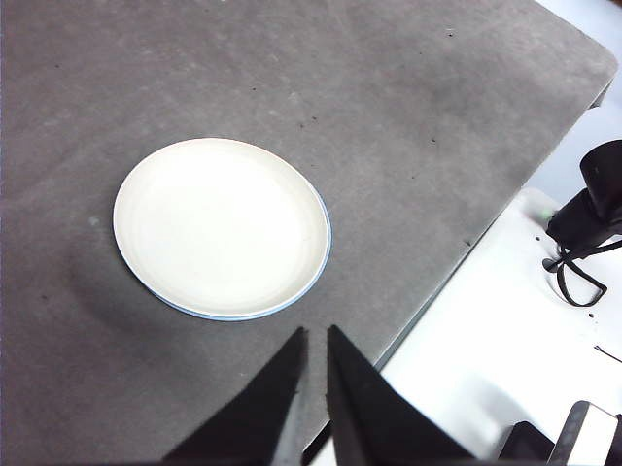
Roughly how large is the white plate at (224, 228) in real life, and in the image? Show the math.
True size ≈ 21.8 cm
Edges: (117, 194), (325, 264)
Size in the image = sqrt((325 - 117)^2 + (264 - 194)^2) = 219 px
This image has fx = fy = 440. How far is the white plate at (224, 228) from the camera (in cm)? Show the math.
Depth = focal length * true size / size in the image = 440 * 21.8 / 219 = 43.8 cm
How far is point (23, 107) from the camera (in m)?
0.482
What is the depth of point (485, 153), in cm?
61.2
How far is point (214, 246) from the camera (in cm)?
44.2
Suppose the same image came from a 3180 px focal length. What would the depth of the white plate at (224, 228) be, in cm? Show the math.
Depth = focal length * true size / size in the image = 3180 * 21.8 / 219 = 316.5 cm
